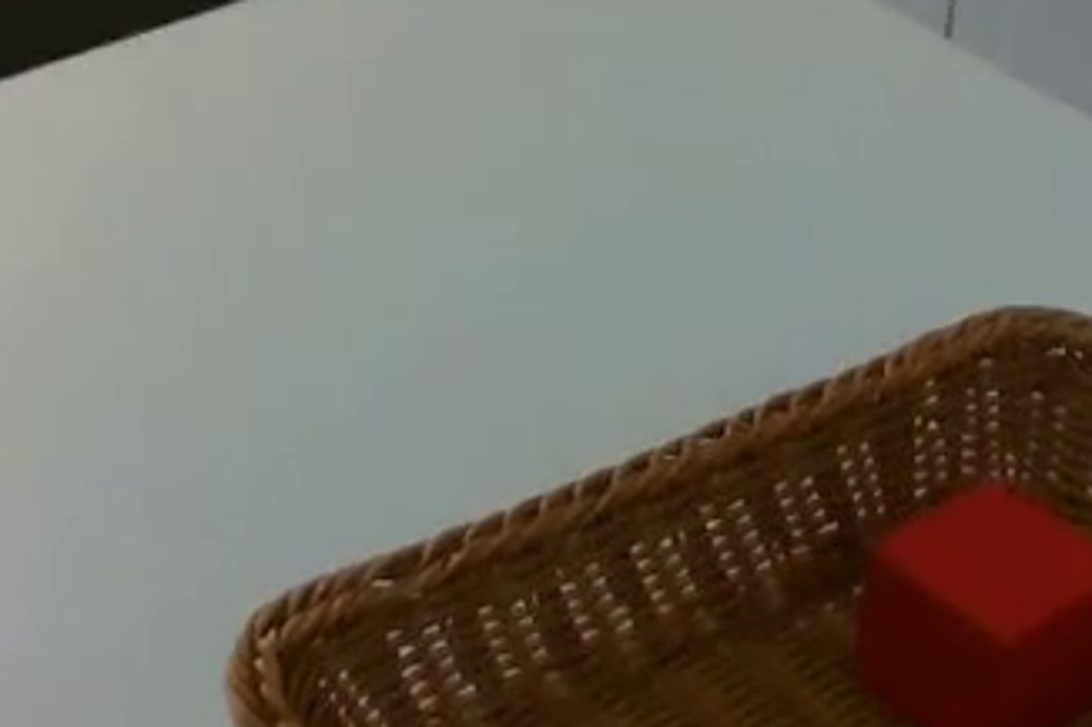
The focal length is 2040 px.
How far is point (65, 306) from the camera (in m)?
0.710
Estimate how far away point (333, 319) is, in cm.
70.8
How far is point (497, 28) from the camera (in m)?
0.859
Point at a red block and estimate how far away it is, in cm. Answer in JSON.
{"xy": [993, 601], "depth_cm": 51.3}
